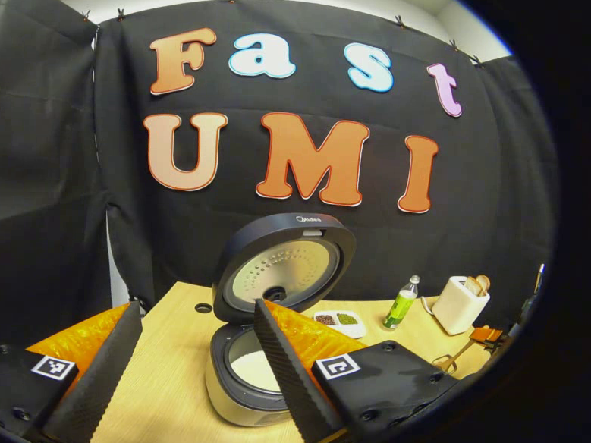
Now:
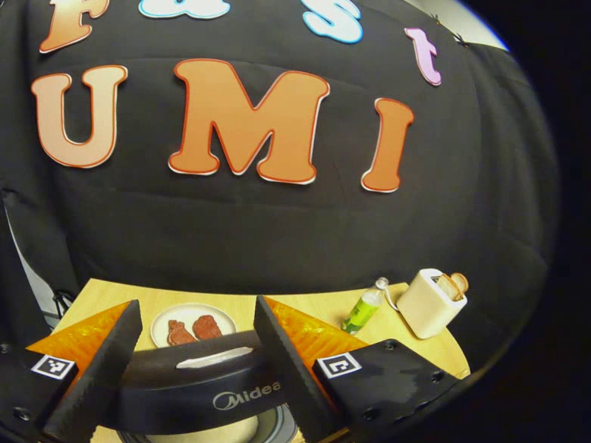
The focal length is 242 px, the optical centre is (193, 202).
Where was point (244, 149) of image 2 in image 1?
[310, 180]
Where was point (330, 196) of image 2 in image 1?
[374, 216]
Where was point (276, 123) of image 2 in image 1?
[332, 160]
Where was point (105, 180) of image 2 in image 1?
[202, 201]
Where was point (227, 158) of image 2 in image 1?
[298, 187]
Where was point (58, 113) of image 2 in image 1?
[169, 146]
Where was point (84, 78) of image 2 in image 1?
[192, 121]
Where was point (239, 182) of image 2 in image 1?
[306, 204]
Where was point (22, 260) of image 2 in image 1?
[111, 267]
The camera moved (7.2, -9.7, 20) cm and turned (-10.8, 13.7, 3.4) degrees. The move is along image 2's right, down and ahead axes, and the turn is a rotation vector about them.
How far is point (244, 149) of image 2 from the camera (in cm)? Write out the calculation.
In image 1: (310, 180)
Lens distortion: too large to triangulate
Depth by eye ≈ 54.4 cm
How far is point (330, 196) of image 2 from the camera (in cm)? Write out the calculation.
In image 1: (374, 216)
Lens distortion: too large to triangulate
Depth by eye ≈ 57.3 cm
